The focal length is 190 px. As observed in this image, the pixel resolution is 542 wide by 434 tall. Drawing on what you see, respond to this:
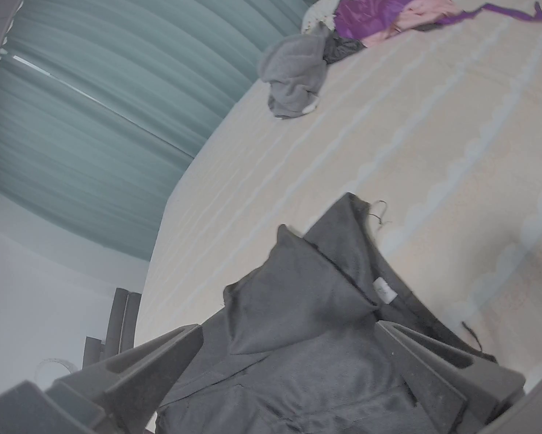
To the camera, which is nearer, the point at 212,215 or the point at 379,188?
the point at 379,188

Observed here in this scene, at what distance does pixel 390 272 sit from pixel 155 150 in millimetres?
1815

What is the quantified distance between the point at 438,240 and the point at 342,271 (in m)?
0.082

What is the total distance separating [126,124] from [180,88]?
53.0 cm

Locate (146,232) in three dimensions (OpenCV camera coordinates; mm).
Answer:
(-1467, 156, 2003)

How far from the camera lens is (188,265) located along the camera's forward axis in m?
0.452

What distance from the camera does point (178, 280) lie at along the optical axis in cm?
47.3

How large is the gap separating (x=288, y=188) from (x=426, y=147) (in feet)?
0.599

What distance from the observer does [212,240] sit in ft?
1.309

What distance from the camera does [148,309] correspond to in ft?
2.088

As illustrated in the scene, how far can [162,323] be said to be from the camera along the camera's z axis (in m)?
0.453

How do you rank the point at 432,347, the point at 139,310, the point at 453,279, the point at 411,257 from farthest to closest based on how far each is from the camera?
the point at 139,310
the point at 411,257
the point at 453,279
the point at 432,347

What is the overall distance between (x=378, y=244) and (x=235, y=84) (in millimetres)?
1574

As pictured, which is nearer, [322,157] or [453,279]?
[453,279]

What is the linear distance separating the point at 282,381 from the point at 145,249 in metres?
2.607

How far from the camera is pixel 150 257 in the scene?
2265 mm

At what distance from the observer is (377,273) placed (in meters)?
0.133

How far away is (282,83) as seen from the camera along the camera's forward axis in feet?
1.086

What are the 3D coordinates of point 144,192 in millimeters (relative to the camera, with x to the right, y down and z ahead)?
(-1250, -254, 1680)

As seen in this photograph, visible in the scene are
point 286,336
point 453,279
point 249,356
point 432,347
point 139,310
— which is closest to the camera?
point 432,347

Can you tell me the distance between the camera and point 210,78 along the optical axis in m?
1.210

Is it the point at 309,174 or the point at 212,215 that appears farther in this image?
the point at 212,215

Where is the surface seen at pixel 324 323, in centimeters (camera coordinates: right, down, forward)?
(4.3, 8.7, 13.7)
